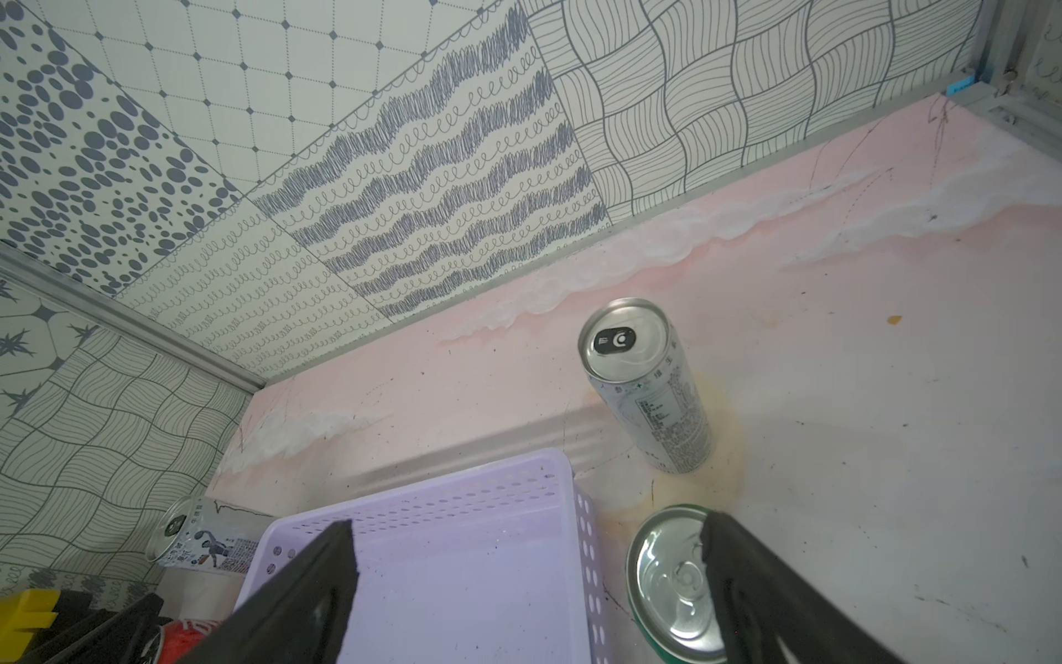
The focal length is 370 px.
### In top-left-origin pixel coordinates, would checking whether the y of the silver-white can near (632, 353) is below the y of the bright green can near (669, 596) numerically return true? Format: JSON
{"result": "yes"}

### If you crop this photo from the top edge downward, is the silver-white can near (632, 353) the last of the two to be cut away, compared with the bright green can near (669, 596)? Format: JSON
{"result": "no"}

